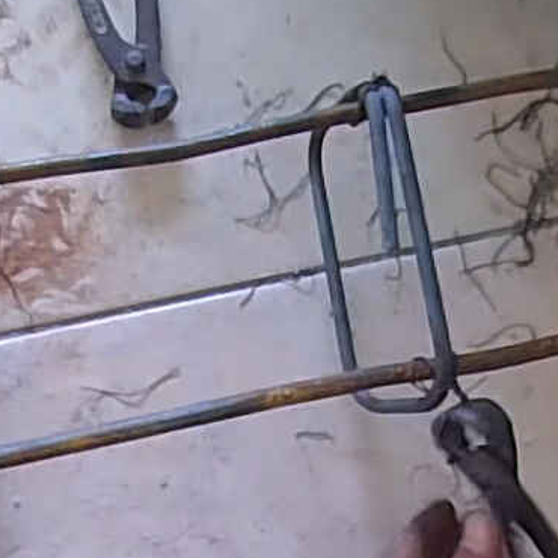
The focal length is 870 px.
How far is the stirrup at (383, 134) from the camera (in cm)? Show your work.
Edge pixels: (345, 94), (410, 414)
Real size ≈ 14.9 cm
Size in pixels = √((410 - 345)² + (414 - 94)²) = 327 px
Distance from the camera = focal length · real size / size in pixels = 870 · 14.9 / 327 = 39.6 cm
